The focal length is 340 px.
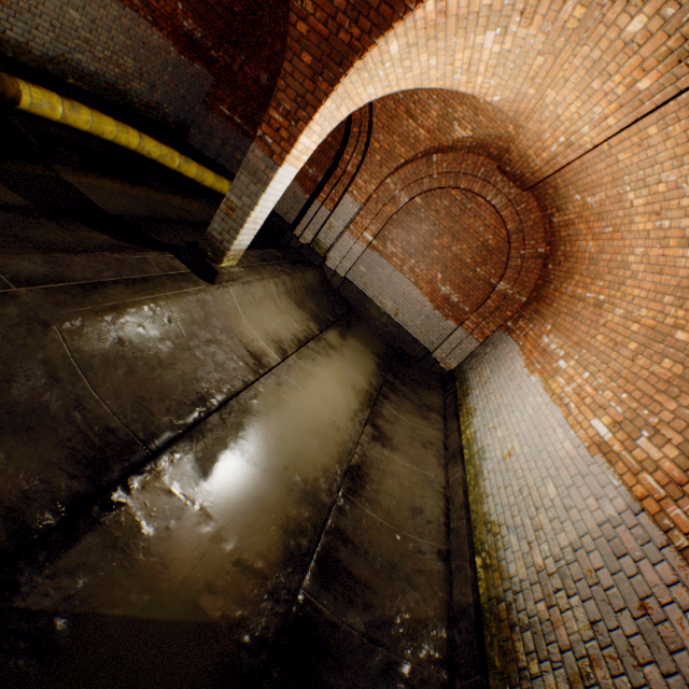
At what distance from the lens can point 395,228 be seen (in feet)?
29.4

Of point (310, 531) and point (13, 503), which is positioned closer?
point (13, 503)

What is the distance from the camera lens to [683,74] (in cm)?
248

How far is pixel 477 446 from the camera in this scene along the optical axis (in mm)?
5309

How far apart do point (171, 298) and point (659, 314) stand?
17.3 ft

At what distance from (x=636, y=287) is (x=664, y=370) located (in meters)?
1.32

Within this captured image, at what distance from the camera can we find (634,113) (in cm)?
315

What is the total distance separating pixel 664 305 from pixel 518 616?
3286 mm

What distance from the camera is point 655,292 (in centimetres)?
371

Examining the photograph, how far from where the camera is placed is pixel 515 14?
3.04 m

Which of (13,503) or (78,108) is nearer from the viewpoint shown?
(13,503)

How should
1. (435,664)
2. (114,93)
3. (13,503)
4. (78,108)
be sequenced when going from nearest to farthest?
(13,503) < (435,664) < (78,108) < (114,93)

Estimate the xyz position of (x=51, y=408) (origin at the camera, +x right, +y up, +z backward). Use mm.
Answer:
(-2175, -475, -2555)

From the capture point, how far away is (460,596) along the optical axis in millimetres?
3301

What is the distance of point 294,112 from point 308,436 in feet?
12.9

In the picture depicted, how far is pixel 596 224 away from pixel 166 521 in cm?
649

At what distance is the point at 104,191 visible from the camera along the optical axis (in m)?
5.80

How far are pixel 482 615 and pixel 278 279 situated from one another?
222 inches

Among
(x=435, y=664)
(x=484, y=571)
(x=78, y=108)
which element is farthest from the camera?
(x=78, y=108)

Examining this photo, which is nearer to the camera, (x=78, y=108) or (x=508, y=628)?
(x=508, y=628)

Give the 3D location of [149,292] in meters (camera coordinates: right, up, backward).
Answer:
(-2.16, 0.58, -3.81)

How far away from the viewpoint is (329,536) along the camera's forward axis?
3.42 m

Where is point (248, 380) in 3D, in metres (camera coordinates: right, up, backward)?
(-1.22, -0.46, -4.37)
